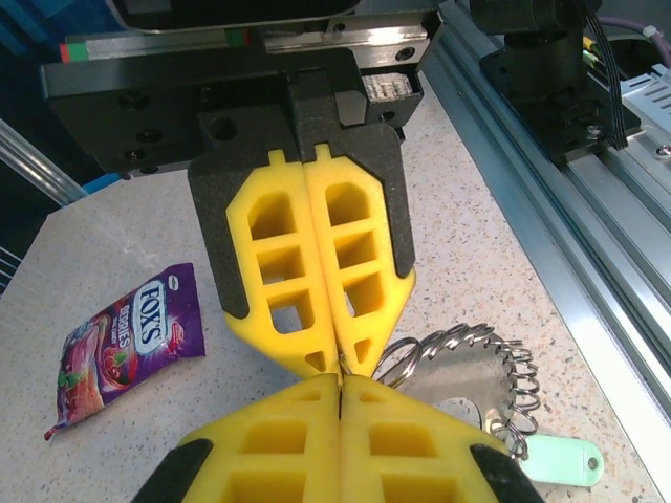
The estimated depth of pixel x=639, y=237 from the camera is 27.5 centimeters.
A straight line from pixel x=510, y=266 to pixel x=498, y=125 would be 17.6 centimeters long.
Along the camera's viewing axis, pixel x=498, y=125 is 40.5 centimeters out.
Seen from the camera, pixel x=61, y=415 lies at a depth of 37.8 centimeters.
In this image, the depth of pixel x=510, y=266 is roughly 30.1 centimeters.
